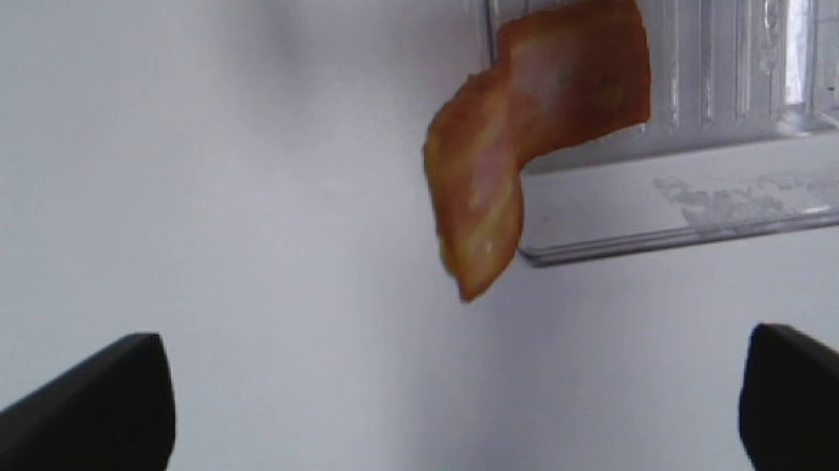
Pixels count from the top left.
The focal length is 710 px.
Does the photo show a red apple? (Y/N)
N
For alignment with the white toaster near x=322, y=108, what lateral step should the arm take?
white toaster not found
